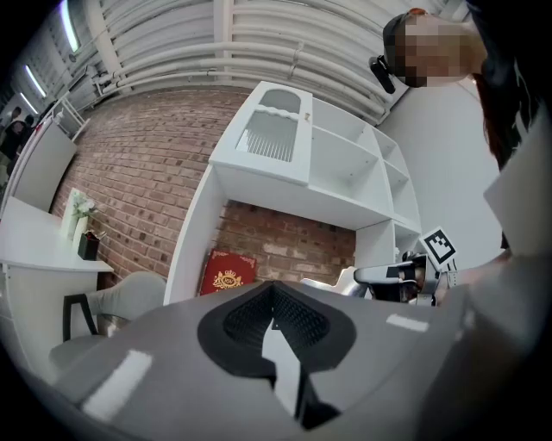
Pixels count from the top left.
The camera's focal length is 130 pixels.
[request] Out of the point at [244, 174] and the point at [294, 270], which one is the farther away?
[reply] The point at [294, 270].
[request] Of the point at [250, 144] and the point at [165, 224], which has the smaller depth?
[reply] The point at [250, 144].
[request] Please tell me whether the point at [304, 182] or the point at [295, 245] is farther from the camera.
[reply] The point at [295, 245].
[request] How far off is the point at [168, 210] from whoever took this picture? No need to be exact. Spell it out.
[reply] Fifty-eight centimetres.
[request] How distant is the point at [165, 224] from the point at [294, 270]? No need to be exact. Spell it out.
[reply] Seventy centimetres.
